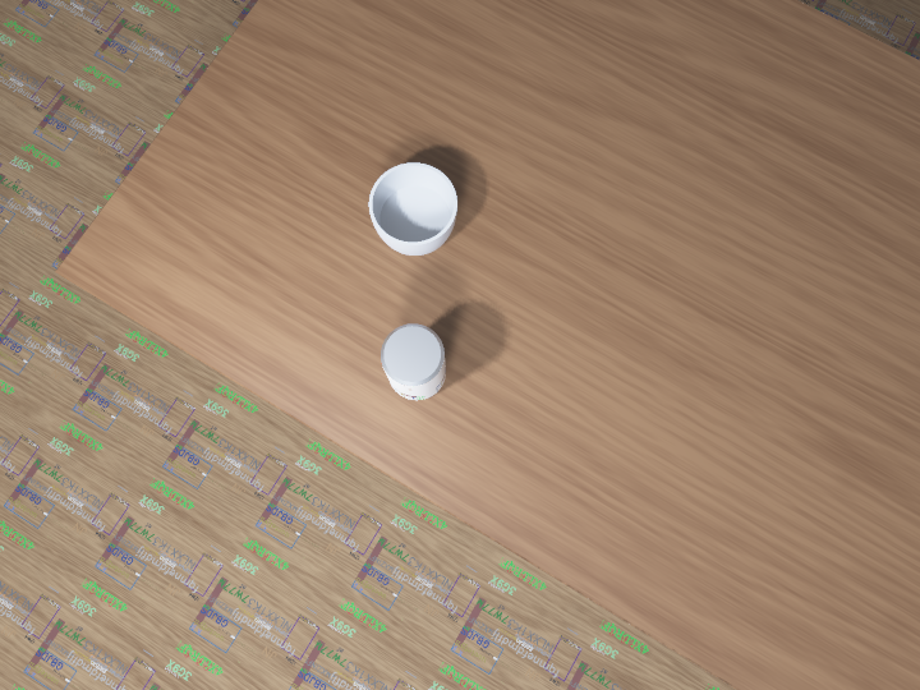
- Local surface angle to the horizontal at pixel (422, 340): 0 deg
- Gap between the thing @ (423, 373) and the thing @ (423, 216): 115 mm
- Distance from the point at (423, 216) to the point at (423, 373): 256 mm
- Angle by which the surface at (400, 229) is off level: 0 deg
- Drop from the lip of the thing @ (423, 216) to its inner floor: 51 mm
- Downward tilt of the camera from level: 77 deg
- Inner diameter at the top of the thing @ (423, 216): 104 mm
